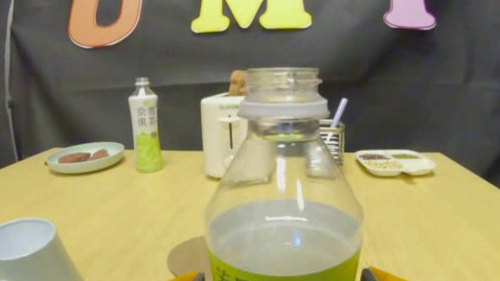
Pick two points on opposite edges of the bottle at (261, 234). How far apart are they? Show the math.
Physical size ≈ 5.5 cm
Edges: (206, 234), (361, 234)
Apparent size = 361 − 206 = 155 px
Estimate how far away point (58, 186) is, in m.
0.473
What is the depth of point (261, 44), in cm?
73.7
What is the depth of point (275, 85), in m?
0.104
